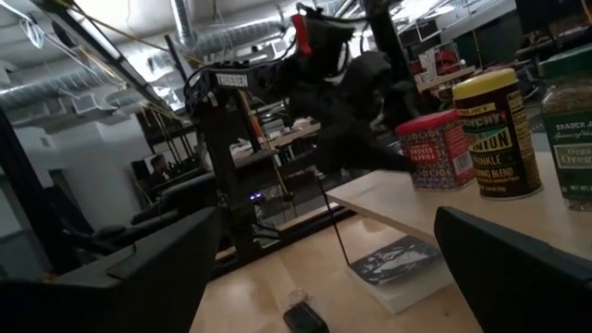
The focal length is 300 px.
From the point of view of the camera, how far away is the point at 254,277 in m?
0.646

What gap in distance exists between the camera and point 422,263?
434 millimetres

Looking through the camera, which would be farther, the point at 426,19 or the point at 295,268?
the point at 426,19

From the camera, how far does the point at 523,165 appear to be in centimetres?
25.0

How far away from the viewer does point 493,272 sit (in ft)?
0.258

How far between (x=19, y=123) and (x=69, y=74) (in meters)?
1.220

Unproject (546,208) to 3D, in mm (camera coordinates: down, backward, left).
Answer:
(31, -230, -190)

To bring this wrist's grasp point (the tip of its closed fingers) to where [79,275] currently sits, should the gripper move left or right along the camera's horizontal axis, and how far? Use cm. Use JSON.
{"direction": "left", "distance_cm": 5.5}

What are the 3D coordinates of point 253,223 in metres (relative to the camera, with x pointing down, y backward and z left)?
(0.137, -0.745, 0.111)

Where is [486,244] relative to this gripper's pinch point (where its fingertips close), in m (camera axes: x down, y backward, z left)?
(0.002, 0.028, -0.040)

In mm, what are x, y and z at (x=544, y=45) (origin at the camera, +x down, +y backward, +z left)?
(-869, -2127, -1748)

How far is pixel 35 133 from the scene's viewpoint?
434.4cm

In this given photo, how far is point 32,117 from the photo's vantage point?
416.9cm

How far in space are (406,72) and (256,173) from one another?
116.8 centimetres

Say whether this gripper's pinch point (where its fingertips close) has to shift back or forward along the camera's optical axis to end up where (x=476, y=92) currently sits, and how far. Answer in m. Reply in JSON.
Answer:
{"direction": "forward", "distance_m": 0.139}

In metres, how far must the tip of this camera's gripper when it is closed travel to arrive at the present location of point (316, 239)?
0.640

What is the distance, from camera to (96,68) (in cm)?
395.1

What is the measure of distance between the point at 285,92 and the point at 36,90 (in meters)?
4.762

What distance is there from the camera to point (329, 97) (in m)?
0.400

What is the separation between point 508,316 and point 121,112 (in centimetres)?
559.7

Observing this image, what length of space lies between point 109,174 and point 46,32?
211.4cm

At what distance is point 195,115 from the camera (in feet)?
2.061

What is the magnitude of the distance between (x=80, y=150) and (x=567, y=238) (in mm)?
5630

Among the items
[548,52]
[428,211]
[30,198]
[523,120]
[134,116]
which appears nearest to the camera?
[523,120]

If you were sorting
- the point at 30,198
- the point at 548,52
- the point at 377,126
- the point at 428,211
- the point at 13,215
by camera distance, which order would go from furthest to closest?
the point at 13,215, the point at 548,52, the point at 30,198, the point at 377,126, the point at 428,211

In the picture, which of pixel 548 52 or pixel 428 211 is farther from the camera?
pixel 548 52

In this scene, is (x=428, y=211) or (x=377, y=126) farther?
(x=377, y=126)
